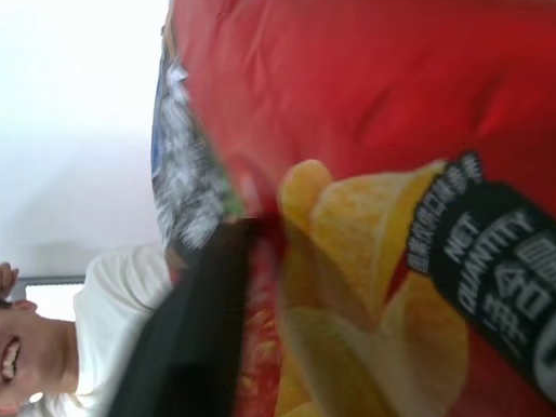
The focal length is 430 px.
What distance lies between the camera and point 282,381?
106 mm

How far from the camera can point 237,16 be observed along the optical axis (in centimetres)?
11.6

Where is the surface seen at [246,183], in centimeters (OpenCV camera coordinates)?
(-0.8, -0.7, 11.2)

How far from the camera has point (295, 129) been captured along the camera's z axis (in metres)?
0.093

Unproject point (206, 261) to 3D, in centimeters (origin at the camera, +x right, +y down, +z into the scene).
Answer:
(-1.5, 1.1, 8.8)

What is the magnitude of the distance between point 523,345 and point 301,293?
0.045 metres

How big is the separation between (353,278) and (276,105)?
0.142ft

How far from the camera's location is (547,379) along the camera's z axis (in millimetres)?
65

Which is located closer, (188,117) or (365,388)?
(365,388)

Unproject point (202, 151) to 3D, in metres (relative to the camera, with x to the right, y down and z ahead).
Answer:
(-0.024, -0.018, 0.135)

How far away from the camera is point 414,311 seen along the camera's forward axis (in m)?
0.076

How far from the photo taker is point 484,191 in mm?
75

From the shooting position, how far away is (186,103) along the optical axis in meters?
0.145

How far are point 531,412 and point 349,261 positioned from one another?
0.125 ft

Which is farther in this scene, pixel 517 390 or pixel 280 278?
pixel 280 278

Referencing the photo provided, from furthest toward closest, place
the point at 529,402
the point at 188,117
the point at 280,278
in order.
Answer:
the point at 188,117, the point at 280,278, the point at 529,402

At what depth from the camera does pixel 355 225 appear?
8.0 centimetres

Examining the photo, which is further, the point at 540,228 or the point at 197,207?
the point at 197,207

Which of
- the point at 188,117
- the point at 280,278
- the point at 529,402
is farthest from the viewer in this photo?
the point at 188,117

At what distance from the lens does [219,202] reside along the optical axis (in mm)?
125

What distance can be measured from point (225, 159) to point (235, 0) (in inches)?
1.76

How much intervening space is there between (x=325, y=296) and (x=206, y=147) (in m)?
0.065

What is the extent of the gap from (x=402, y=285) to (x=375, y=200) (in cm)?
1.6
